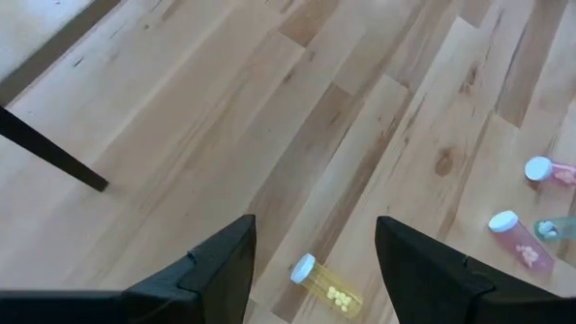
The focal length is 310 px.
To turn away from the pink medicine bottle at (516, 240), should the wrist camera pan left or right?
left

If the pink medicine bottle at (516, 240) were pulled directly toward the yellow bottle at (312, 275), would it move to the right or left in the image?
left

